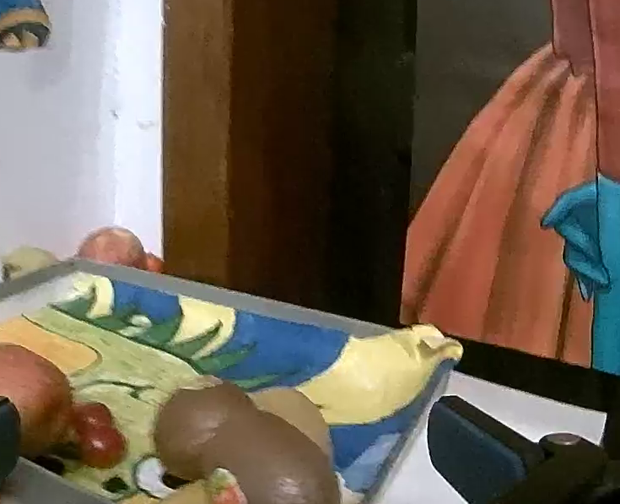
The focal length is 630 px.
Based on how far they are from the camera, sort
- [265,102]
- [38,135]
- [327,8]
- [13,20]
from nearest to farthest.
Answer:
[13,20], [38,135], [265,102], [327,8]

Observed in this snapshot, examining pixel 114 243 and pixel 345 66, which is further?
pixel 345 66

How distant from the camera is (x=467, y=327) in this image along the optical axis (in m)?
0.74

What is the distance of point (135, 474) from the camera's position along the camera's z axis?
0.31m

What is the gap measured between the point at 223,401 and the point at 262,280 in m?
0.37

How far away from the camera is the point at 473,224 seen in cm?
70.7

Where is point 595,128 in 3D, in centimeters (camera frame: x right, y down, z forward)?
(30.7, -12.9, 61.6)

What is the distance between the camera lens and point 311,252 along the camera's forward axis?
749mm

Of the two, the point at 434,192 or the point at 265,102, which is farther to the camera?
the point at 434,192

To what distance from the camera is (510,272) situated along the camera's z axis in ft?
2.29

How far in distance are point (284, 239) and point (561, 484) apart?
0.62 meters

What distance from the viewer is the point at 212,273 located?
61.2cm

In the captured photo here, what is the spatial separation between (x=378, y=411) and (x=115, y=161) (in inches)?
15.80

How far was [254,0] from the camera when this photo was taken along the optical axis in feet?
1.87

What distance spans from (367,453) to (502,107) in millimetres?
462

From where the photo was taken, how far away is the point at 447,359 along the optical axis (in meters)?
0.39

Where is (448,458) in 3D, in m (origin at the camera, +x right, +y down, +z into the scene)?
(0.029, 0.041, 0.121)
